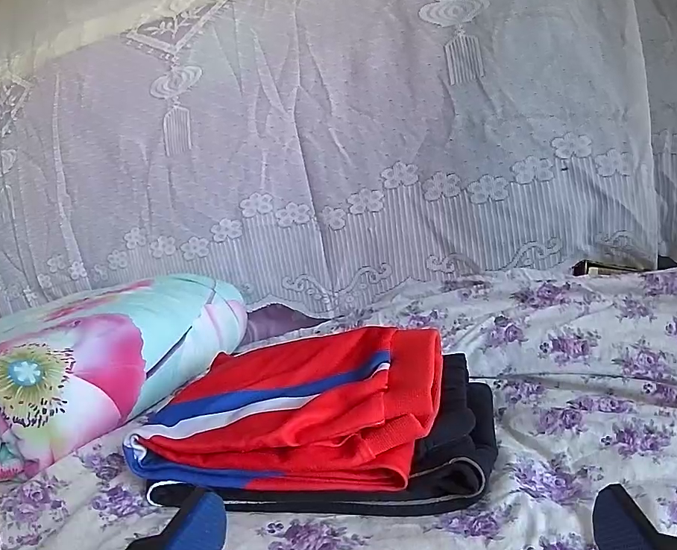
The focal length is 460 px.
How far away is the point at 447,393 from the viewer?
13.96 inches

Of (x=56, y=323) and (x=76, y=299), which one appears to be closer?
(x=56, y=323)

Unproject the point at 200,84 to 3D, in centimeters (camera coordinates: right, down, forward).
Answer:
(-22.9, -31.4, 68.0)

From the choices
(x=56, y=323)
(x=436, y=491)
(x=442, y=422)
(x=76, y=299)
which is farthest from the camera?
(x=76, y=299)

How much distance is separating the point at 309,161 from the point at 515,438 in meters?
0.468

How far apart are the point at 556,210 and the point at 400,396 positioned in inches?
13.82

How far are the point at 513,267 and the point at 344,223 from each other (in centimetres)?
23.6

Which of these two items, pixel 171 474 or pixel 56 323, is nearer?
pixel 171 474

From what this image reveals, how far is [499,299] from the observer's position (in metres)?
0.499

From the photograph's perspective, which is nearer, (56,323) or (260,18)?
(56,323)

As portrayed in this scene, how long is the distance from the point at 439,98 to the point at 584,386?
1.334 ft

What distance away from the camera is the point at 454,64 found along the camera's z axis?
57.0 cm

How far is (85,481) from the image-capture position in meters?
0.322

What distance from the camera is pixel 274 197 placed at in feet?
2.195

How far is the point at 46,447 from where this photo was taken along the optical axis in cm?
31.7

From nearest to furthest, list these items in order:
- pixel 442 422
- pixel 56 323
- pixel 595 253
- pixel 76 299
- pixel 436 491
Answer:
pixel 436 491, pixel 442 422, pixel 56 323, pixel 595 253, pixel 76 299

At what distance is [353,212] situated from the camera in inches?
24.99

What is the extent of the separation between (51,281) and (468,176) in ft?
2.555

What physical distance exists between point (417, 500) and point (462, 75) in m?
0.524

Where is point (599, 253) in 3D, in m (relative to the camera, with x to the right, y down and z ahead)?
(0.324, -0.038, 0.512)

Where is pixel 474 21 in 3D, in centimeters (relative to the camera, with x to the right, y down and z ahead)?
(17.1, -36.7, 55.9)

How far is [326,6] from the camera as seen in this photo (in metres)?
0.633

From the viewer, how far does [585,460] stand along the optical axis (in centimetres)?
29.5
